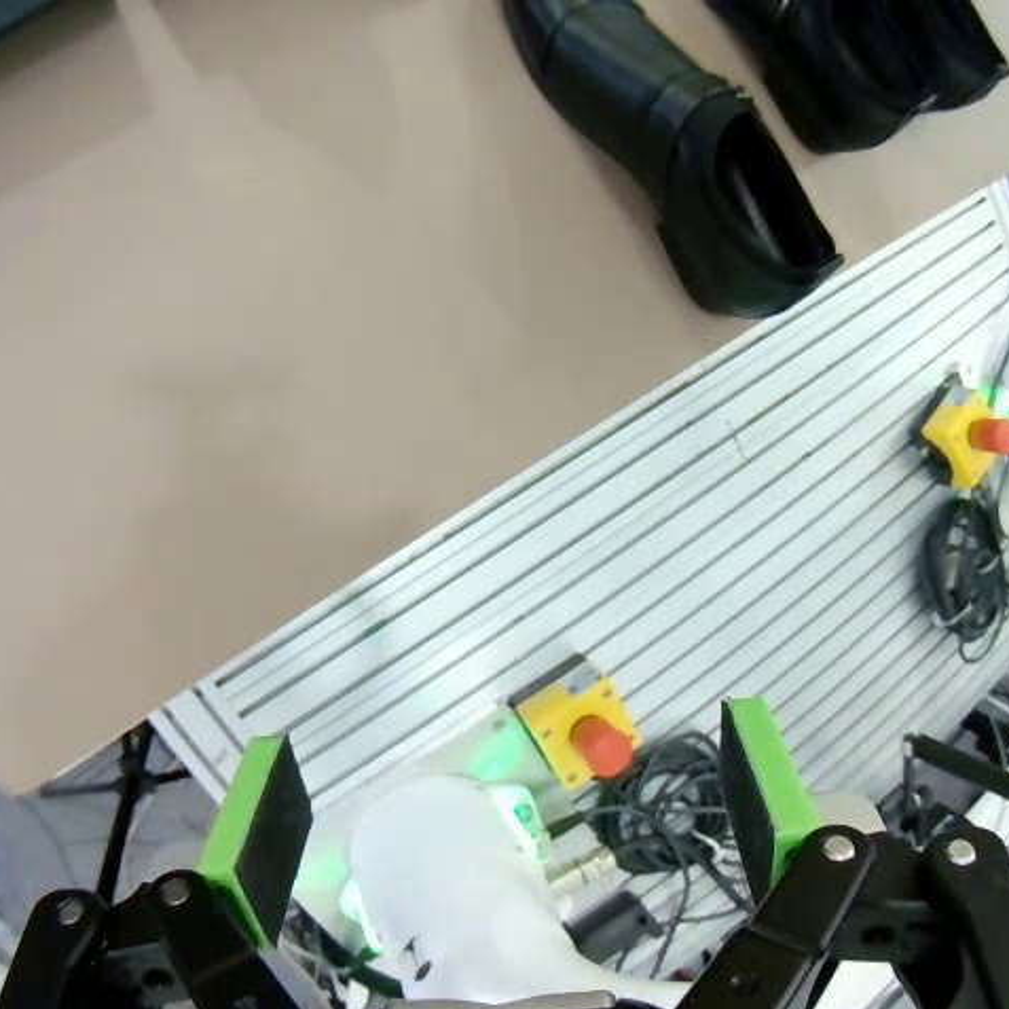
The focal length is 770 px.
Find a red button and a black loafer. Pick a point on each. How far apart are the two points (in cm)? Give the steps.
Red button: at (608, 749), depth ~ 54.6 cm
Black loafer: at (743, 233), depth ~ 37.4 cm
Offset in the image plane ~ 32.4 cm
Depth offset = 54.6 - 37.4 = 17.2 cm
Total distance = sqrt(offset in the image plane**2 + depth offset**2) = sqrt(32.4**2 + 17.2**2) = 36.7 cm
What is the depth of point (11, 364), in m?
0.344
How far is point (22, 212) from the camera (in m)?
0.330
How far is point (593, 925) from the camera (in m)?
0.660
